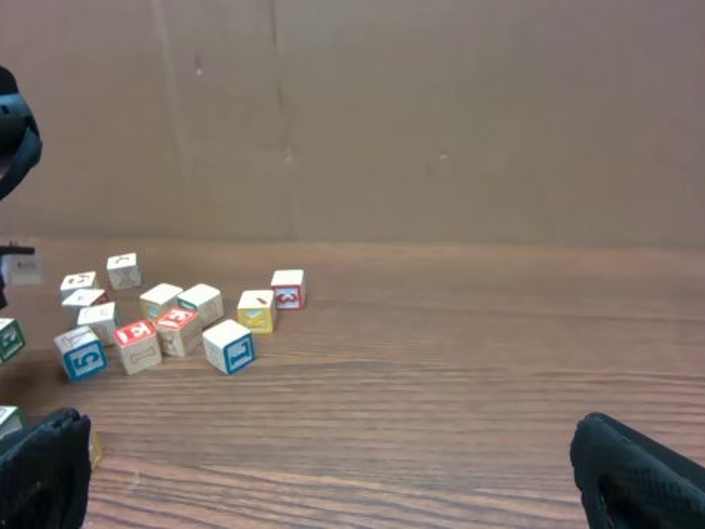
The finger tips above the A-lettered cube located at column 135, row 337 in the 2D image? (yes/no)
no
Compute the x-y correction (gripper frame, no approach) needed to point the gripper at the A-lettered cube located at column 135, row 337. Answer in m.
left by 0.178 m, down by 0.155 m
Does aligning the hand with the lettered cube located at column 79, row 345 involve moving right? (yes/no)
no
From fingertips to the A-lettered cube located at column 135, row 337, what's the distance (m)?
0.357 m
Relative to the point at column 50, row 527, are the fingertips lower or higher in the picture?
higher
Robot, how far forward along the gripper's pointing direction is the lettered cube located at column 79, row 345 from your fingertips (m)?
0.261 m
